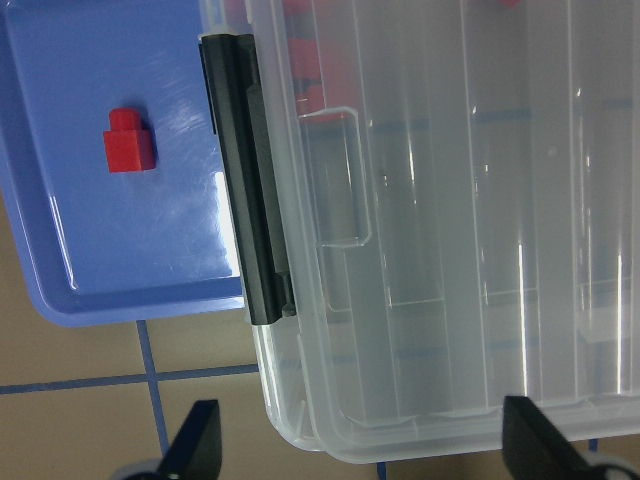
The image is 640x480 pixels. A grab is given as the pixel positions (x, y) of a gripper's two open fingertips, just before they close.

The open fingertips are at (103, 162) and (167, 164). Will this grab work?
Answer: Yes

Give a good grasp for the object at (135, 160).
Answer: [[96, 146], [170, 145]]

